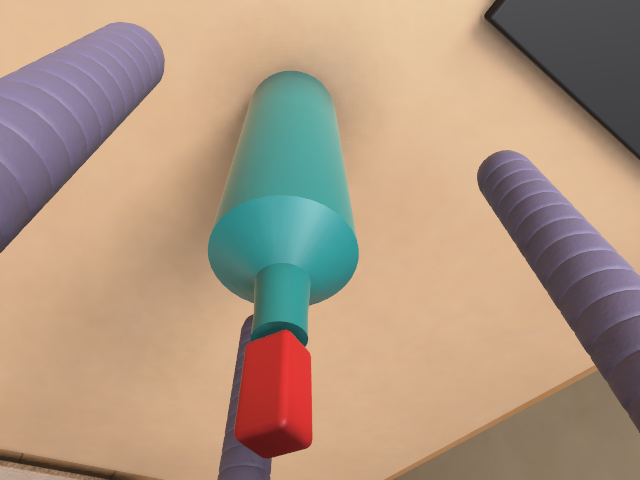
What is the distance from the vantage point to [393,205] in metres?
0.280

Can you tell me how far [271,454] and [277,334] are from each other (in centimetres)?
2.7

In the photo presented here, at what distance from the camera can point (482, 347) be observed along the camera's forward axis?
39.3 cm

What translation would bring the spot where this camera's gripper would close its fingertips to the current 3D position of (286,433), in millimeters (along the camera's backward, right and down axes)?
(56, -2, 56)

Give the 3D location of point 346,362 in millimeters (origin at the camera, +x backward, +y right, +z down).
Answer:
(-402, 27, 126)

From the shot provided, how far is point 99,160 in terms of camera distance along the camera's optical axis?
0.823 ft

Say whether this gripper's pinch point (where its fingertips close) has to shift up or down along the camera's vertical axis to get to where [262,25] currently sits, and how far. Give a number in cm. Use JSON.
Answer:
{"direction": "up", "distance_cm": 9.9}

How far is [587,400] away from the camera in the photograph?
1.712 meters

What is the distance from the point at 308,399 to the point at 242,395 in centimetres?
1.6

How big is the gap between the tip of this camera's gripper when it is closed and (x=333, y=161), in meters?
0.024

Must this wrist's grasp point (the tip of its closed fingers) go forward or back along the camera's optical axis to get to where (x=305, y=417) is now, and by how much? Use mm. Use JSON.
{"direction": "back", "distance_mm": 50}

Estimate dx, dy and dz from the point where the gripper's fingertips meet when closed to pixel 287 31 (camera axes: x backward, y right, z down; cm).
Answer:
(-6.7, -1.2, -9.7)

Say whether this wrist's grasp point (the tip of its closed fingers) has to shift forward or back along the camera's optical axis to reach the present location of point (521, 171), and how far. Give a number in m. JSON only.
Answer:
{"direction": "back", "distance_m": 0.027}

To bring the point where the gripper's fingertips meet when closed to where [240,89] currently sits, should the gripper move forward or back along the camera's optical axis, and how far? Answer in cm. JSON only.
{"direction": "forward", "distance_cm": 8.6}

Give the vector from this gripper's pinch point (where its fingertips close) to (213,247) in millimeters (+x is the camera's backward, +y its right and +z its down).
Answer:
(11, -30, 17)

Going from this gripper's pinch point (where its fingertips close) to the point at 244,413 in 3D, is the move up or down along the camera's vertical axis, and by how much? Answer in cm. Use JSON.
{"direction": "down", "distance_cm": 5.4}

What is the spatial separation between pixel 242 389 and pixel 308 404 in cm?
1.6

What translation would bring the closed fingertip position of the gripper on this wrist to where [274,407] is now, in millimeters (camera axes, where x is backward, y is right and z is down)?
(55, -5, 51)

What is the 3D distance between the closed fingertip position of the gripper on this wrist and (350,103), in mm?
117

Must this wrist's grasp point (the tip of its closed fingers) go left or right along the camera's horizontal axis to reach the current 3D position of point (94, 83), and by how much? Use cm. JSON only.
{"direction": "left", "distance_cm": 3.6}
